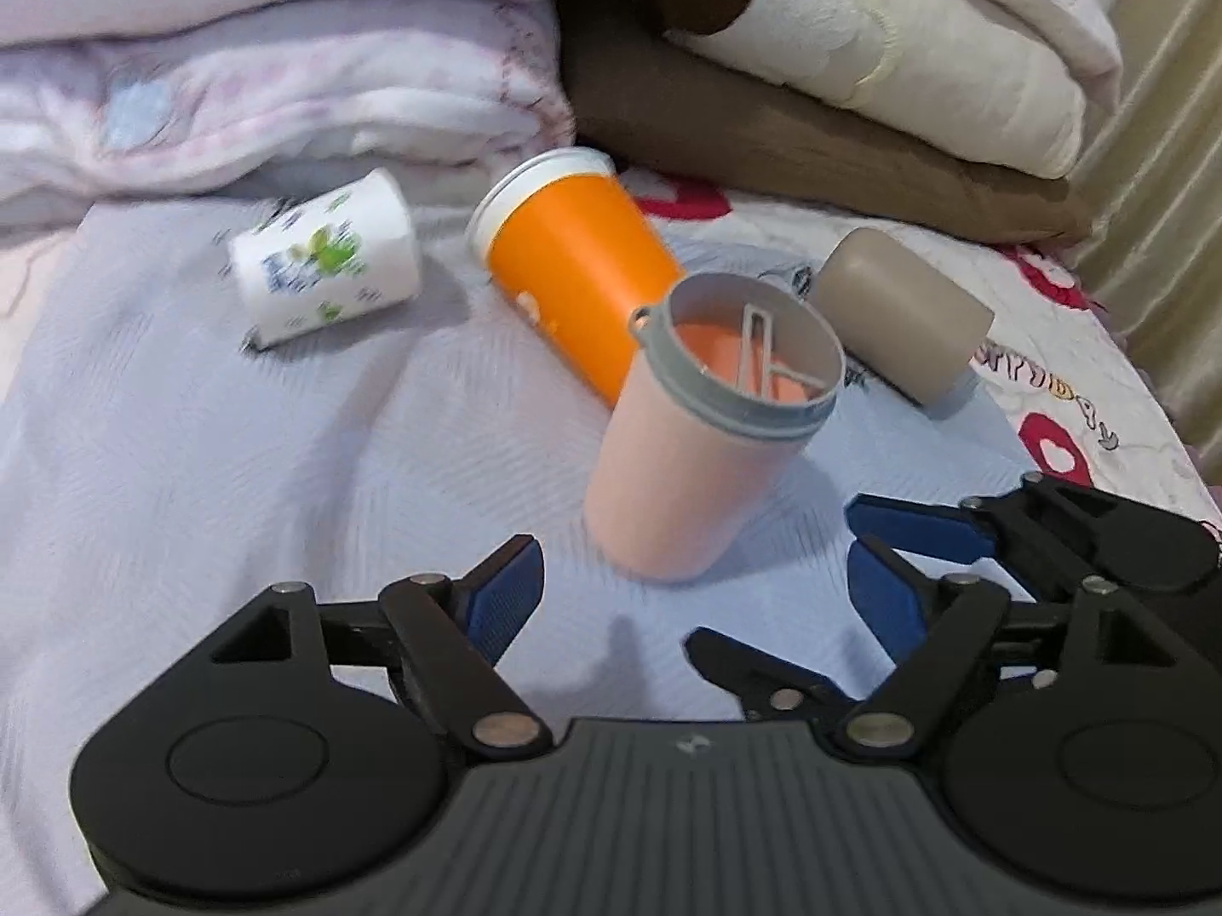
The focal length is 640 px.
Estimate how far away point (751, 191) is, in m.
0.57
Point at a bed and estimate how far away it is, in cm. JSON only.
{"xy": [214, 469], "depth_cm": 20.6}
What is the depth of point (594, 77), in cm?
45.5
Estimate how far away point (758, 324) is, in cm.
21.1
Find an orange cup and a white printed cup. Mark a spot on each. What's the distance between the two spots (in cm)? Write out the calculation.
Orange cup: pixel (580, 273), depth ≈ 28.6 cm
White printed cup: pixel (329, 269), depth ≈ 24.2 cm
Gap in the image plane ≈ 10.7 cm
Depth gap = 28.6 - 24.2 = 4.4 cm
Total distance = √(gap in the image plane² + depth gap²) = √(10.7² + 4.4²) = 11.6 cm
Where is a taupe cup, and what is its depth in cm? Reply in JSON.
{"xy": [903, 316], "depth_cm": 37.0}
